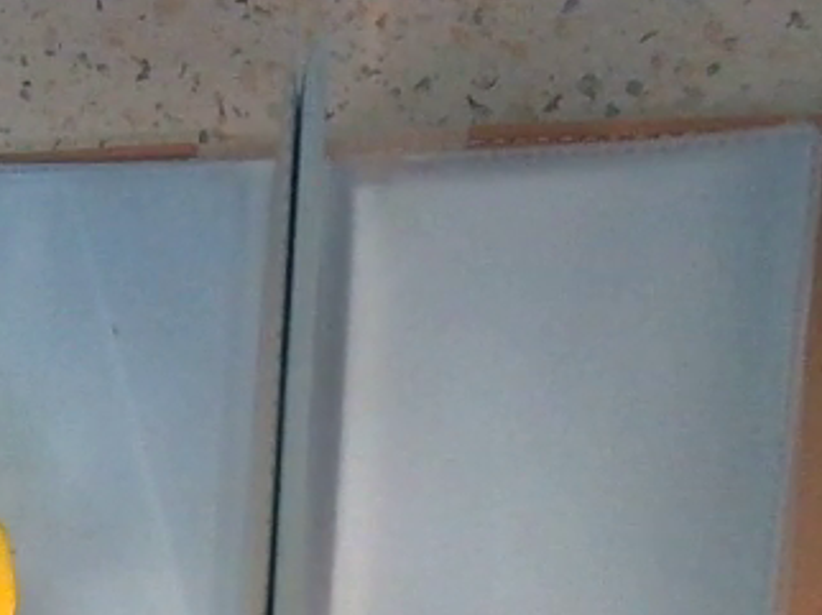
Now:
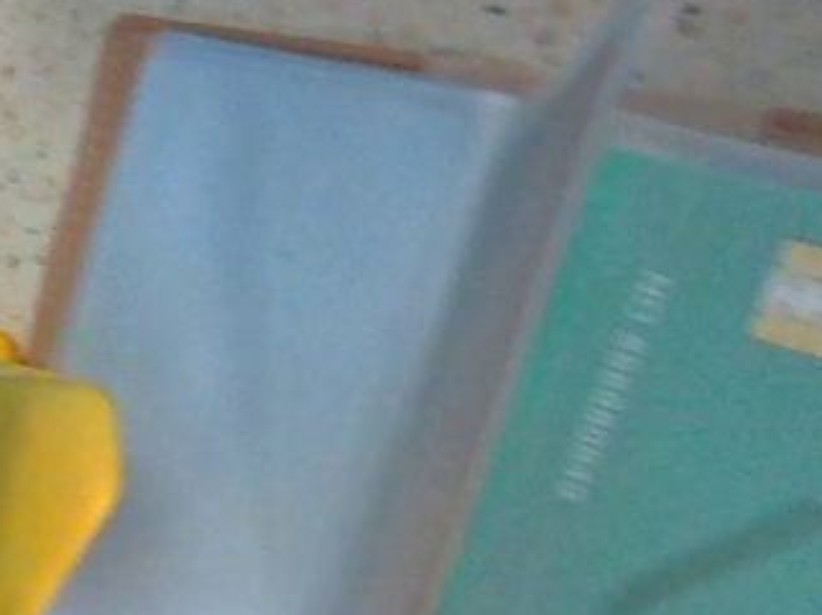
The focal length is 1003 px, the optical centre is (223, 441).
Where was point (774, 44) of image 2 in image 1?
[72, 99]
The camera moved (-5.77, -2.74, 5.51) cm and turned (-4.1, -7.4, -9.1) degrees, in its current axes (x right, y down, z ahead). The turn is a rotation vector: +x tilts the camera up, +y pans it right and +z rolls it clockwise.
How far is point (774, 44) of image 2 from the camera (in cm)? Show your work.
In image 1: (72, 99)
Lens distortion: small
Without the rotation = (72, 99) rotated by (4.1, 7.4, 9.1) degrees = (262, 10)
Disparity in x = 262 - 774 = -512 px
Pixels from centre = 262 - 223 = 39 px
Depth = (focal length * move right - pixels from centre * move ahead) / disparity = (1003 * (-5.77) - 39 * 5.51) / (-512) = (-5787.31 - 214.89) / (-512) = -6002.2 / (-512) = 11.7 cm
